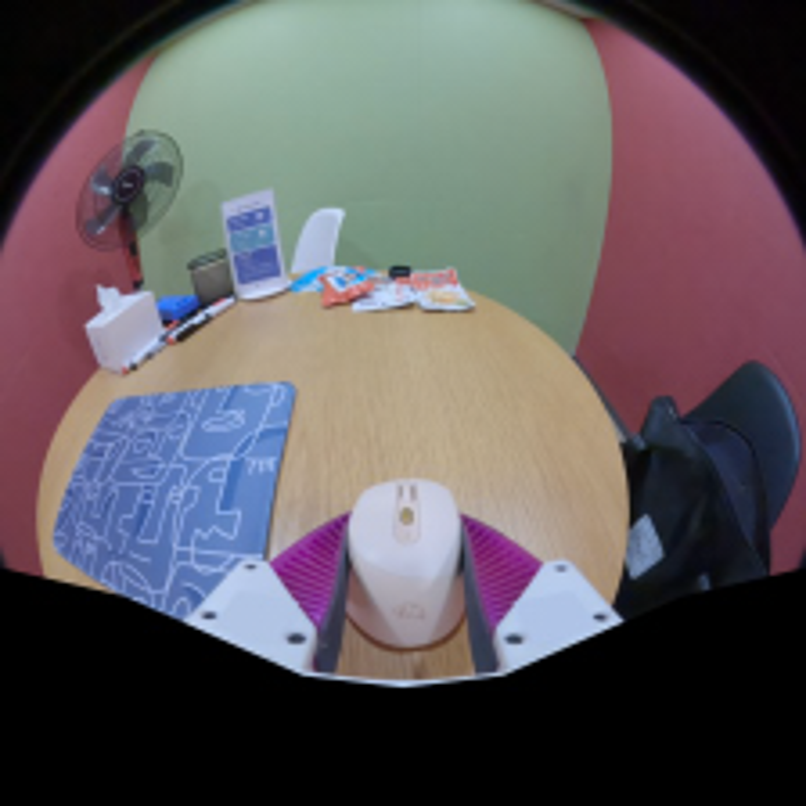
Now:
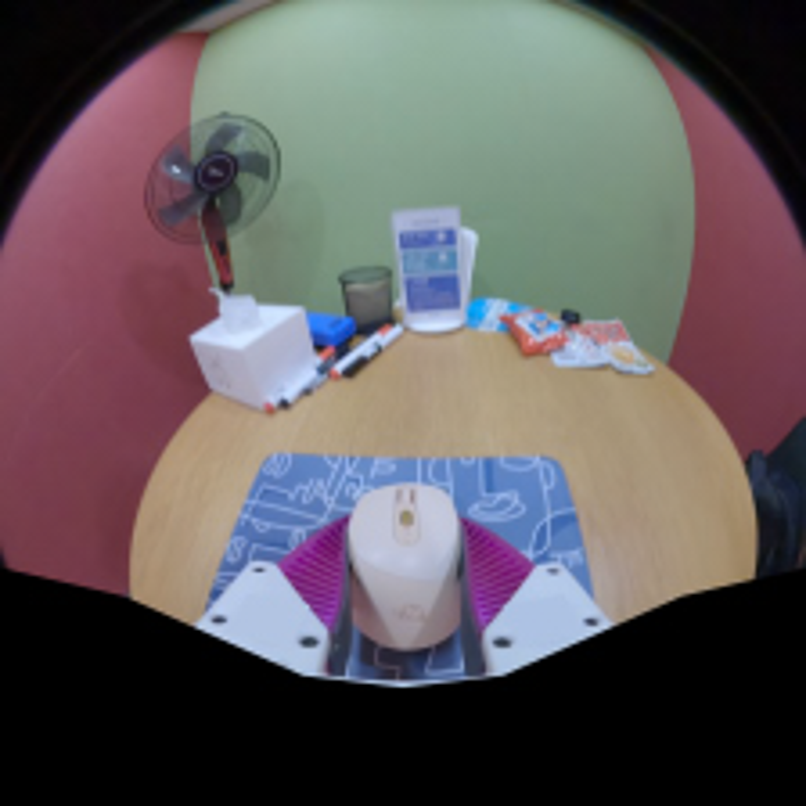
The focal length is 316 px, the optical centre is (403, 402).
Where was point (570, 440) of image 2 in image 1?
[321, 369]
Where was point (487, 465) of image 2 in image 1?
[233, 391]
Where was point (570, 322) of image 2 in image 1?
[396, 275]
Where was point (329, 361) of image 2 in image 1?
[170, 331]
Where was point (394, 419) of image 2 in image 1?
[192, 366]
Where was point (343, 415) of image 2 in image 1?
[163, 368]
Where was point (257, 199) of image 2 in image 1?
[160, 203]
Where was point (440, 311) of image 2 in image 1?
[264, 280]
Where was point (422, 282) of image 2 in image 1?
[247, 257]
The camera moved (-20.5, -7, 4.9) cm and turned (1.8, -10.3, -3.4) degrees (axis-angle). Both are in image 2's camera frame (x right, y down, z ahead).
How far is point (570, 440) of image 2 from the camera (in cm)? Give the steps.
In image 1: (321, 369)
Lens distortion: too large to triangulate
Depth ≈ 30.2 cm
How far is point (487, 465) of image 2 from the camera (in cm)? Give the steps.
In image 1: (233, 391)
Lens distortion: too large to triangulate
Depth ≈ 28.5 cm
